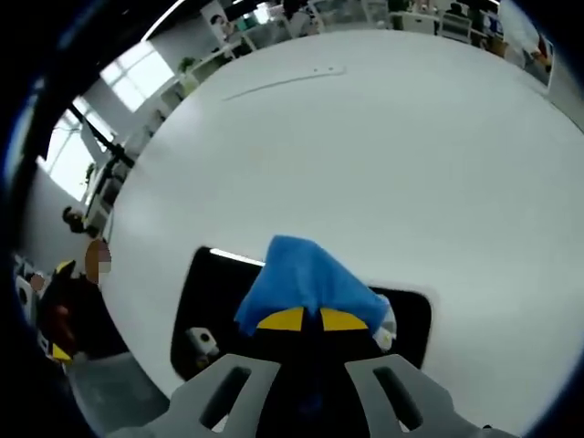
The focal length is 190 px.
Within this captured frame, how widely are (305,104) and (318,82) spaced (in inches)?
3.28

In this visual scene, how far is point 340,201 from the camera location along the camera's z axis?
0.548ft

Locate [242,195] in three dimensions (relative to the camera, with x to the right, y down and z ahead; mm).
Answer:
(-68, -31, 209)

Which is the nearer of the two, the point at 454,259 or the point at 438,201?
the point at 454,259

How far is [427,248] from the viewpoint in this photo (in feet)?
0.41

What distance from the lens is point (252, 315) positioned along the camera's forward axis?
0.407 feet

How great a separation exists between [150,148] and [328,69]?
0.63 meters

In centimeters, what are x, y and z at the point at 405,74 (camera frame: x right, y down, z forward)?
(18.9, -27.3, 23.4)

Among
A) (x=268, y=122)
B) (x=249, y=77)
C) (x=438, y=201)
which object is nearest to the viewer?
(x=438, y=201)

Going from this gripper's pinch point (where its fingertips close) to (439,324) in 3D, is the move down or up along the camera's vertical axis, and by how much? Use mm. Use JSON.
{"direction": "down", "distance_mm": 18}

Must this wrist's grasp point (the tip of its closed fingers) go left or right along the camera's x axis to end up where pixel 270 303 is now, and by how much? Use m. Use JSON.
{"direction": "left", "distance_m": 0.033}

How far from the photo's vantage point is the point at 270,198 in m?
0.19

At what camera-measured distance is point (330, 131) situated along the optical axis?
0.21 metres

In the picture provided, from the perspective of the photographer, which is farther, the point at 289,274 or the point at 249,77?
the point at 249,77

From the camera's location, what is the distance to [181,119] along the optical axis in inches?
18.53

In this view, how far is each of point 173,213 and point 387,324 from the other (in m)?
0.30

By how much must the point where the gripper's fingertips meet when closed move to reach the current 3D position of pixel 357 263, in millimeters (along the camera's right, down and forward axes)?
(31, -25, 13)

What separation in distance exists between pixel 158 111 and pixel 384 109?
202.85 inches

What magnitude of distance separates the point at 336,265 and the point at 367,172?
98 millimetres

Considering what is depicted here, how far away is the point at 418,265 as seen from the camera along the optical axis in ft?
0.41

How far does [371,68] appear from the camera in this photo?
265mm

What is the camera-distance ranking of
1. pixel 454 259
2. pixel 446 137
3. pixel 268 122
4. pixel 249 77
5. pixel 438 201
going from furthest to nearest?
pixel 249 77
pixel 268 122
pixel 446 137
pixel 438 201
pixel 454 259

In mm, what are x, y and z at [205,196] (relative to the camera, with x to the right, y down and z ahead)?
(-129, -36, 232)

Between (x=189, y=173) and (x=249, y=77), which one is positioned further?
(x=249, y=77)

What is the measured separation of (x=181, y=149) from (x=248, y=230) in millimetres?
319

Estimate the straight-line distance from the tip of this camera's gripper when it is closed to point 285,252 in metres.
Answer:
0.04

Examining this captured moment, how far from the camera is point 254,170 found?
0.724 feet
